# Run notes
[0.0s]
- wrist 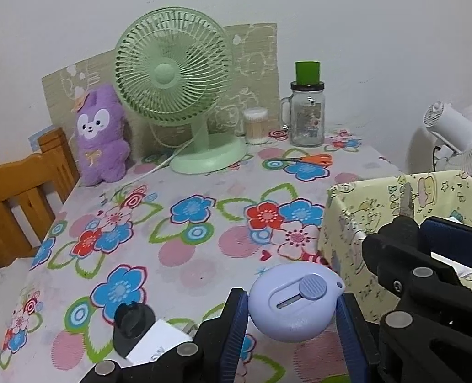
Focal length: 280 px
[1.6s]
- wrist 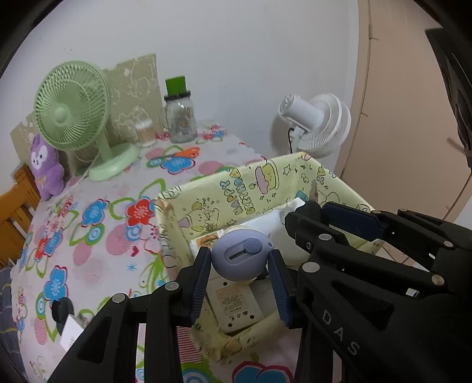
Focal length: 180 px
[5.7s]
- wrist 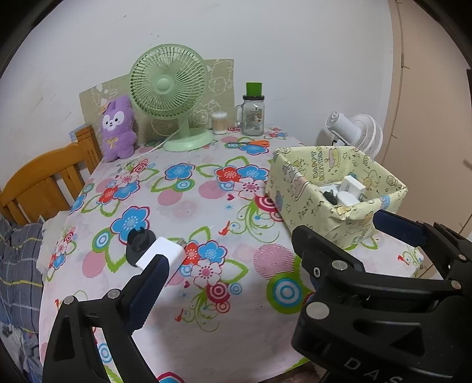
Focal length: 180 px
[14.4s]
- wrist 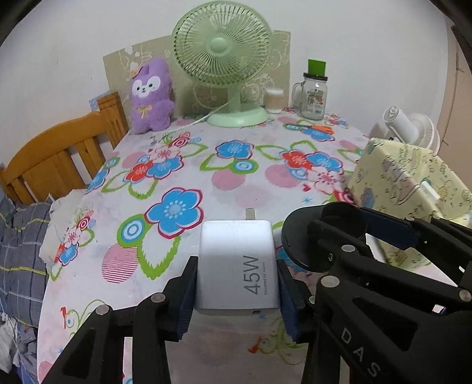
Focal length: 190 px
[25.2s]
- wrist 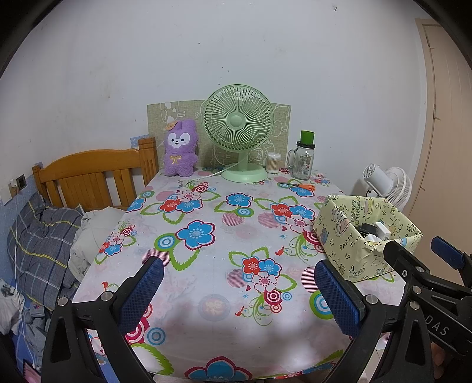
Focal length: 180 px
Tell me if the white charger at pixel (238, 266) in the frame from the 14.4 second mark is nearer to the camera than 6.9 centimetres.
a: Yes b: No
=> b
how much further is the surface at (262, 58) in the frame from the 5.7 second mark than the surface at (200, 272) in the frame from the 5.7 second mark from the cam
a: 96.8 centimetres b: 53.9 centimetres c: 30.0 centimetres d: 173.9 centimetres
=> c
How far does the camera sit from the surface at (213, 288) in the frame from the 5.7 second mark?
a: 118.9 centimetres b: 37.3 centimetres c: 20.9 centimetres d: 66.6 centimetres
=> c
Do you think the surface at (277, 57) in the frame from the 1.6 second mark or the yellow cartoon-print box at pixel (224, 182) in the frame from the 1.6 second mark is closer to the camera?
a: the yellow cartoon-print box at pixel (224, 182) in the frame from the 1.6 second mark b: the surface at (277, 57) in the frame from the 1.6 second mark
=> a
